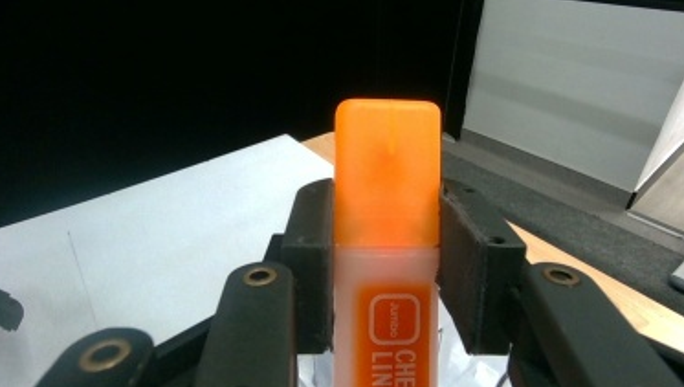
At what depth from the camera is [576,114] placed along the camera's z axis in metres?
1.479

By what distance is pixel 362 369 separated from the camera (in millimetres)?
93

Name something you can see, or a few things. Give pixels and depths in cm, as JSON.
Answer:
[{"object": "orange highlighter", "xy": [386, 237], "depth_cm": 9.4}, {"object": "white counter", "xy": [145, 237], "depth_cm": 41.1}]

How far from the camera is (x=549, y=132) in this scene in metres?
1.591

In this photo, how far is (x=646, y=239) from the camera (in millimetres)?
1374

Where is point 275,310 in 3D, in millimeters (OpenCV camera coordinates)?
(-10, 18, 62)

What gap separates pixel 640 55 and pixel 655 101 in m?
0.157

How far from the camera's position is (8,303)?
0.274 meters

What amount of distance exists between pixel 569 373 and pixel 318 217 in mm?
51

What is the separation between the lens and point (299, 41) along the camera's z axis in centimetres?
114.2

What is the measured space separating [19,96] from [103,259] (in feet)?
1.914

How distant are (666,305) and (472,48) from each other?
1182 millimetres

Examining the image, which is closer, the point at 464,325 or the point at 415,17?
the point at 464,325

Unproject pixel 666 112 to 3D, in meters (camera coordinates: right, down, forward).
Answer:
(1.051, -0.261, 1.257)

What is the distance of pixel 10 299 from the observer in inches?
10.85

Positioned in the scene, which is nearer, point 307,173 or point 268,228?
point 268,228

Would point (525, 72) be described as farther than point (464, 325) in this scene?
Yes

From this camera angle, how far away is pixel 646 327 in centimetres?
33.0
